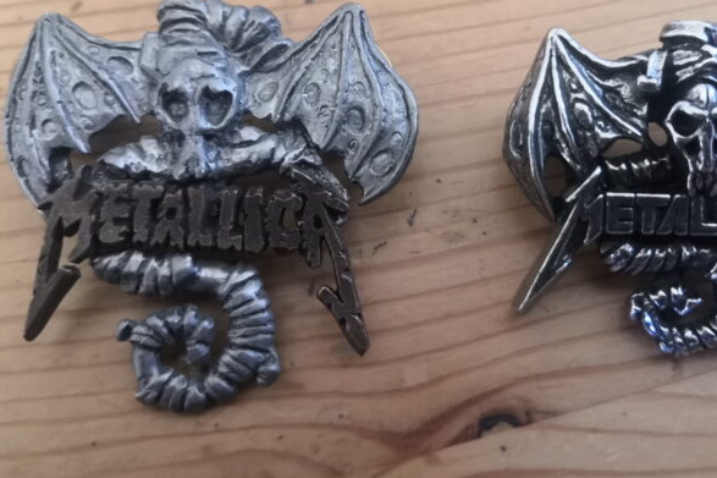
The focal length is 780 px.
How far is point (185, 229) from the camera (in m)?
0.09
